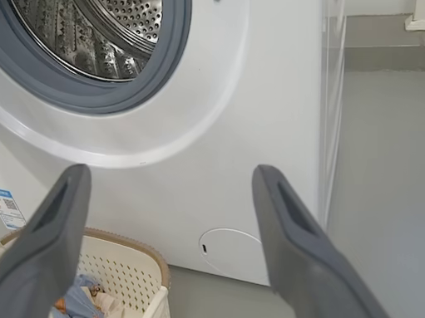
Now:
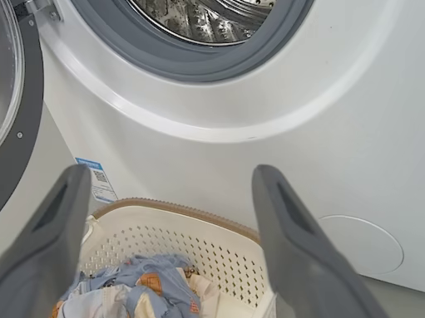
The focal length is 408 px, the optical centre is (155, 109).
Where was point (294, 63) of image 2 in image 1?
[174, 98]
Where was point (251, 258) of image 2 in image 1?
[148, 272]
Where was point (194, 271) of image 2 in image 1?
[99, 289]
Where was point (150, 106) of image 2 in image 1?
[56, 136]
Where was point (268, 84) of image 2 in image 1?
[155, 115]
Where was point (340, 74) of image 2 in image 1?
[209, 107]
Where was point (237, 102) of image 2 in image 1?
[131, 131]
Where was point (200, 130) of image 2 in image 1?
[101, 157]
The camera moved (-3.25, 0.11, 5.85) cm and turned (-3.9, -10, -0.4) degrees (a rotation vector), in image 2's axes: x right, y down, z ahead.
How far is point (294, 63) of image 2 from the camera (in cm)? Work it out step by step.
In image 1: (174, 98)
Lens distortion: small
Corrected for the turn = (174, 98) rotated by (3.9, 10, 0.4) degrees = (247, 70)
Shift in x = 247 - 294 = -47 px
Pixels from centre = 247 - 155 = 92 px
Depth = (focal length * move right - pixels from centre * move ahead) / shift = (408 * (-3.25) - 92 * 5.85) / (-47) = (-1326 - 538.2) / (-47) = -1864.2 / (-47) = 39.7 cm
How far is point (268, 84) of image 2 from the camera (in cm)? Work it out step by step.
In image 1: (155, 115)
Lens distortion: small
Corrected for the turn = (155, 115) rotated by (3.9, 10, 0.4) degrees = (227, 87)
Shift in x = 227 - 268 = -41 px
Pixels from centre = 227 - 155 = 72 px
Depth = (focal length * move right - pixels from centre * move ahead) / shift = (408 * (-3.25) - 72 * 5.85) / (-41) = (-1326 - 421.2) / (-41) = -1747.2 / (-41) = 42.6 cm
